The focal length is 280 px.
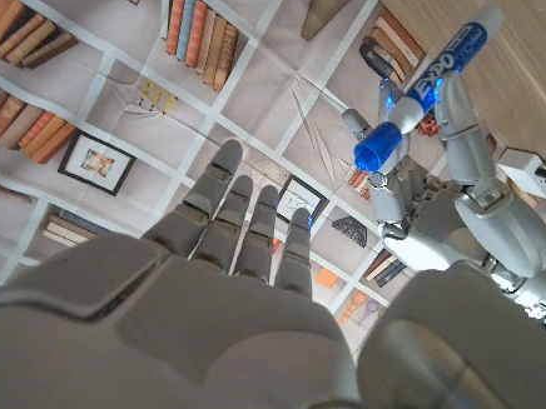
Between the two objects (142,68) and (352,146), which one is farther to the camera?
(352,146)

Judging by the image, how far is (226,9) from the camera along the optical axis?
503 millimetres

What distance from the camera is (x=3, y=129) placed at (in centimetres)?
51.2

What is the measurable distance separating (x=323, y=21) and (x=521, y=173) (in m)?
0.598

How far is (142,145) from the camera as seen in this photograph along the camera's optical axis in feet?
1.812

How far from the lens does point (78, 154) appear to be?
541 millimetres

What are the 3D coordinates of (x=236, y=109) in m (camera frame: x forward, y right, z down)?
(0.559, -0.073, -0.173)

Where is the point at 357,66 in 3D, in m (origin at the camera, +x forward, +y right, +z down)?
(0.576, 0.171, -0.257)

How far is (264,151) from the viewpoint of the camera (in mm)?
594

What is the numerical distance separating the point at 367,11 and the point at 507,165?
511 millimetres

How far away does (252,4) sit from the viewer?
1.666 ft

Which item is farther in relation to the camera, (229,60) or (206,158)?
(206,158)

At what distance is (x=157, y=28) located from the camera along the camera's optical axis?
49.6cm

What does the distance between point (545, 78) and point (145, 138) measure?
69.8cm

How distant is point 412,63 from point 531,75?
0.655 ft

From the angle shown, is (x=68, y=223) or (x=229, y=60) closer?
(x=229, y=60)

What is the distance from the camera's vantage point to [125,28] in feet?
1.605

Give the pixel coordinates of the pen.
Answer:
[427,81]

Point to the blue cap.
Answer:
[377, 146]
